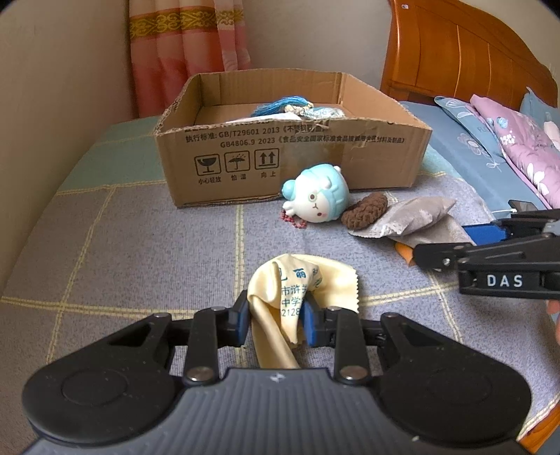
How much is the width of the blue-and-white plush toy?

4.9cm.

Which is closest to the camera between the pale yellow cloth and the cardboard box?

The pale yellow cloth.

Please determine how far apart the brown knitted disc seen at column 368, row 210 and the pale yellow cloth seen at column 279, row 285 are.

9.7cm.

